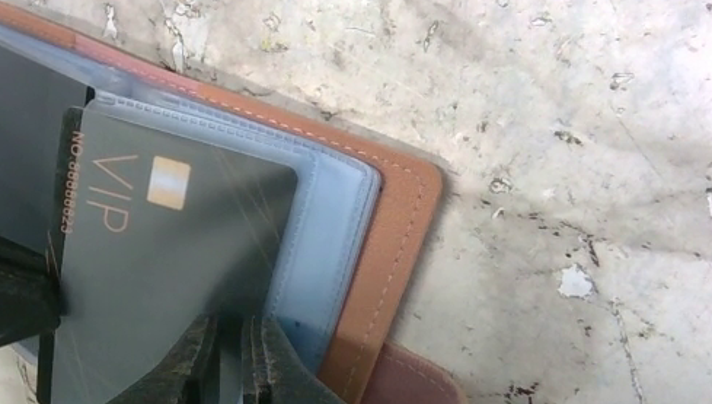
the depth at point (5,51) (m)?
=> about 0.165 meters
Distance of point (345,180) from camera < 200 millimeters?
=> yes
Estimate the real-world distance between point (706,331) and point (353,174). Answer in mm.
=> about 70 millimeters
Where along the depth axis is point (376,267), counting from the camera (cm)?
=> about 13.7 centimeters
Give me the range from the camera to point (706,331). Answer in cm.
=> about 11.8 centimeters
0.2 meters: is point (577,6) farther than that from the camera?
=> no
